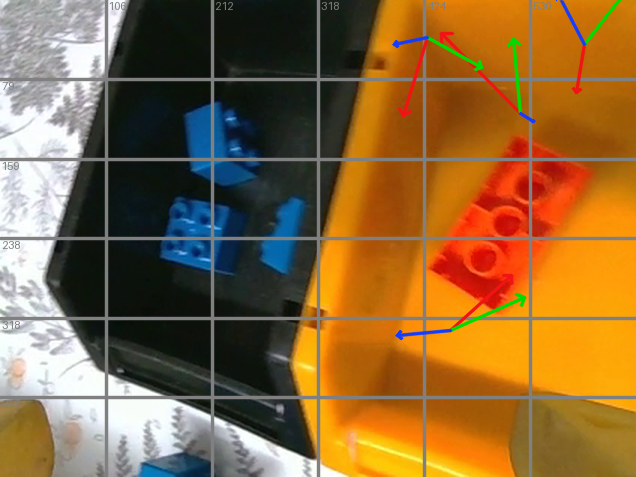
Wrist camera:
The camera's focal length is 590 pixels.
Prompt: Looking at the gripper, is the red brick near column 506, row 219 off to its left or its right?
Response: Right for the red brick near column 506, row 219.

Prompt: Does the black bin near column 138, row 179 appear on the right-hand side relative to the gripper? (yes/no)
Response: No

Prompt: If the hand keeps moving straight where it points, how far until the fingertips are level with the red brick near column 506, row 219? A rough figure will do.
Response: Close to 129 mm.

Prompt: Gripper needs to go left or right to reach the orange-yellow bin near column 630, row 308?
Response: Confirmed: right.

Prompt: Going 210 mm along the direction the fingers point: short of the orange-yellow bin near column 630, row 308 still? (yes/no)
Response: No

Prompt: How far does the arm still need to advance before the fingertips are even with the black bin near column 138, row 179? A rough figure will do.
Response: I'd say 183 mm.

